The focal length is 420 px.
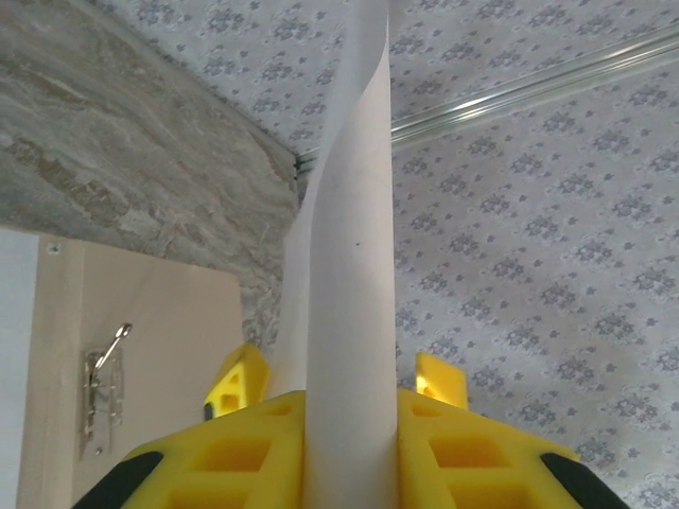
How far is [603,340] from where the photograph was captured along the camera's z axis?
0.62m

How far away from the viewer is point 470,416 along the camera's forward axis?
7.5 cm

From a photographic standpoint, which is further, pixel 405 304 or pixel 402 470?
pixel 405 304

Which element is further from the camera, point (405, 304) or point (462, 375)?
point (405, 304)

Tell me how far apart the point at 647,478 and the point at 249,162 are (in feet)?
2.48

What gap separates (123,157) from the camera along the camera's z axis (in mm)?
476

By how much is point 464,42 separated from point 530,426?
60.1 centimetres

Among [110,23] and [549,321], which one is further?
[549,321]

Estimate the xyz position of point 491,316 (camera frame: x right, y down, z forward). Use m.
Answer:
(0.247, 0.103, 0.698)

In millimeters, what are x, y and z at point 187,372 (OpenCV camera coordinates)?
(-188, 140, 494)

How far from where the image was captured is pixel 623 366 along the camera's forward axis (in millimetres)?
605

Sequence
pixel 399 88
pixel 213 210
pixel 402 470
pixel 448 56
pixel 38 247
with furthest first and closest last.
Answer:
pixel 399 88
pixel 448 56
pixel 213 210
pixel 38 247
pixel 402 470

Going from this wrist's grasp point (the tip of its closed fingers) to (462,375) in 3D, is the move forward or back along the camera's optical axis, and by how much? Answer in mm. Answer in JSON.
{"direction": "forward", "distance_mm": 131}

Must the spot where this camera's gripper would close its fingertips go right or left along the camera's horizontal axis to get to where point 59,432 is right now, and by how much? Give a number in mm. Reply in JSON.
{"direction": "left", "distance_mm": 248}

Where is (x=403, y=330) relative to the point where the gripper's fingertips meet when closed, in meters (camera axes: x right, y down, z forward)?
(0.106, 0.102, 0.667)

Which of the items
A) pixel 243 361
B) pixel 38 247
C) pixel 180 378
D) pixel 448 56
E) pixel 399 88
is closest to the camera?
pixel 243 361

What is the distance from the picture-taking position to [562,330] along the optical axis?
2.128ft

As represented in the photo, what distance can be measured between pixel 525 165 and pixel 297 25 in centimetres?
43.8

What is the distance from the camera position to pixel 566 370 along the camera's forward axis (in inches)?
25.05

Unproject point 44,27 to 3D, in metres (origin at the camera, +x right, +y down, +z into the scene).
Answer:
(-0.307, -0.233, 0.421)

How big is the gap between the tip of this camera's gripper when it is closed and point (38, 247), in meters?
0.40

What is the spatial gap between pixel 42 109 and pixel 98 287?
0.597 ft

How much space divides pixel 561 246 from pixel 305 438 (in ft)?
2.30

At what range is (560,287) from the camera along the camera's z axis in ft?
2.17

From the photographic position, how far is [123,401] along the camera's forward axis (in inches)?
16.31

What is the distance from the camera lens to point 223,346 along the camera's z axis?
55.8 cm

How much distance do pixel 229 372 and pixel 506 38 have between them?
648 millimetres
